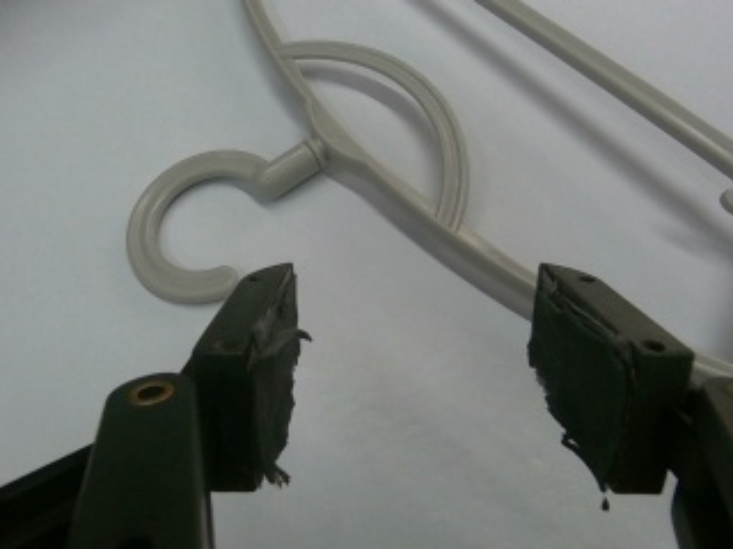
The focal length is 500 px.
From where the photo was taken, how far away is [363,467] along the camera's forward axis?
15.2 cm

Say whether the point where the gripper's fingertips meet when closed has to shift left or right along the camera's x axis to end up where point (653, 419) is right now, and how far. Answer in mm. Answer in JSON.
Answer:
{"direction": "right", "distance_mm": 31}

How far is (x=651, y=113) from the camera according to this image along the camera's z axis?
0.675ft

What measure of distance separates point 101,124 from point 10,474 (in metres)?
0.14

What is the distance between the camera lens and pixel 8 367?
0.17 m

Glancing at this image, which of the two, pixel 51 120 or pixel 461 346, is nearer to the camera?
pixel 461 346

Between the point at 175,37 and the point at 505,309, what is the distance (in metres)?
0.20

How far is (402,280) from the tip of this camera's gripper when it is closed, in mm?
67

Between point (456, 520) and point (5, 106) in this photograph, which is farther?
point (5, 106)

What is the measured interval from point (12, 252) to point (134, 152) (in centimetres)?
6.2

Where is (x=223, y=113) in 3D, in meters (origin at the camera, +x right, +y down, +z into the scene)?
(-0.063, -0.071, 0.220)

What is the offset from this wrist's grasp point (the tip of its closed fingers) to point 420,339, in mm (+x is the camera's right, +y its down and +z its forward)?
(8, 16, 56)

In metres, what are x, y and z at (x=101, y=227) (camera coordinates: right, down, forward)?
(-0.105, -0.019, 0.197)

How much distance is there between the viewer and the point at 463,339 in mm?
167

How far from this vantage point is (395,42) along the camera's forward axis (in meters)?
0.23

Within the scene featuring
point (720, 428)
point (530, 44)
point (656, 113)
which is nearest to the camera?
point (720, 428)

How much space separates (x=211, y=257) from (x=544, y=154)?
0.14 metres

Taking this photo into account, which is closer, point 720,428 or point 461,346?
point 720,428

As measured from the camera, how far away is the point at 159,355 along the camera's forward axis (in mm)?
173

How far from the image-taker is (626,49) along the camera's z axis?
0.736 ft

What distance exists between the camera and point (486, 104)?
8.42 inches

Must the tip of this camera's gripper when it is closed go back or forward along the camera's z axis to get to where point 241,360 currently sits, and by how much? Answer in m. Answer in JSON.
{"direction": "back", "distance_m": 0.042}

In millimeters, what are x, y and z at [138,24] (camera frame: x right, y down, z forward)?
(-115, -126, 250)

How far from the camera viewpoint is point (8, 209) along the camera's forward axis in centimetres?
20.4

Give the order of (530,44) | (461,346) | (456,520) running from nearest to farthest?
1. (456,520)
2. (461,346)
3. (530,44)

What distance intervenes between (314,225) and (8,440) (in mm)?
125

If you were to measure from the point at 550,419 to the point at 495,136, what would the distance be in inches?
4.54
